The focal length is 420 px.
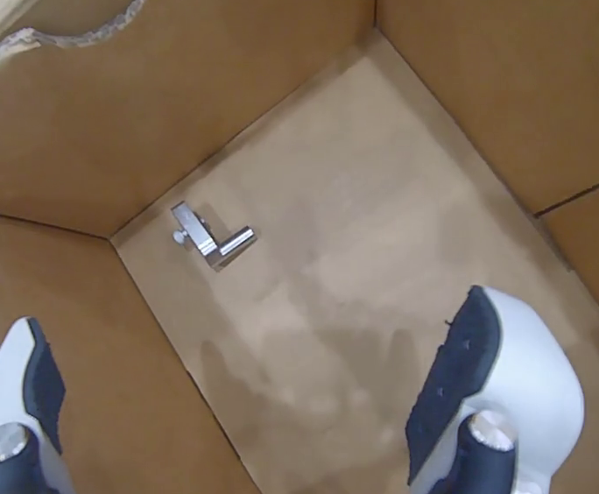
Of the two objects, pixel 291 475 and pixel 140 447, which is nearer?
pixel 140 447

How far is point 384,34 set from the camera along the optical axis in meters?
0.262

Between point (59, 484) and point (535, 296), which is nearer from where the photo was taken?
point (59, 484)

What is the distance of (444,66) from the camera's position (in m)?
0.224

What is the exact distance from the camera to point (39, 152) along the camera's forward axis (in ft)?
0.584

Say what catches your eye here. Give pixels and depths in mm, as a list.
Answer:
- box (496,27): 170 mm

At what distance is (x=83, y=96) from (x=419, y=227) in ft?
0.598

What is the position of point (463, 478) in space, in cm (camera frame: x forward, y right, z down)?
(6.9, 2.8, 3.9)

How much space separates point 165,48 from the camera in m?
0.176

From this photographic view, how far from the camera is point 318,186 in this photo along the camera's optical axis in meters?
0.261

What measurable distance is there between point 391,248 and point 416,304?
0.035 meters

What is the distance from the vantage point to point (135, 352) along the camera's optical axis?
223mm

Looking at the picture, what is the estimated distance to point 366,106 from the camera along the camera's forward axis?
26.1cm

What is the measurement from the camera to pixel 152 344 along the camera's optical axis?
0.245m

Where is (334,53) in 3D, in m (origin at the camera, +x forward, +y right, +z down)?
(0.261, 0.019, -0.114)

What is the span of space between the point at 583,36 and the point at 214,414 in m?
0.253

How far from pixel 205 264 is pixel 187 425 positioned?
10.0 cm

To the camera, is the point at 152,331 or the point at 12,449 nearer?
the point at 12,449
